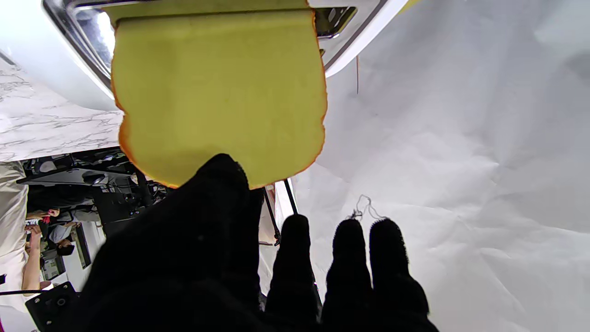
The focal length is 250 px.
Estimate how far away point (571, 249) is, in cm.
45.0
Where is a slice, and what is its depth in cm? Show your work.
Location: (220, 80)
Edges: (118, 106), (326, 96)
Apparent size = √((326 − 118)² + (106 − 96)²) = 208 px
Physical size ≈ 9.1 cm
Depth = focal length × physical size ÷ apparent size = 250 × 9.1 ÷ 208 = 10.9 cm
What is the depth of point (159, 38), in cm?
10.6
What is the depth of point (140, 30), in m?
0.105
